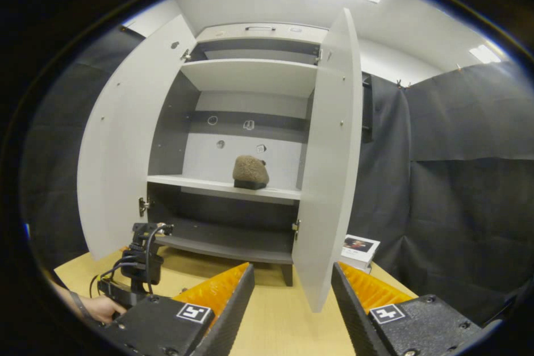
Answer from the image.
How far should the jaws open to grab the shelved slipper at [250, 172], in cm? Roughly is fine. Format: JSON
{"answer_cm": 8}
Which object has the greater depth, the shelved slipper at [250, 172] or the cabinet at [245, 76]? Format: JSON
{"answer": "cabinet"}
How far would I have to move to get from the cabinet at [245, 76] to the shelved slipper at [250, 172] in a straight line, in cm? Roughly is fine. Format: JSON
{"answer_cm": 44}
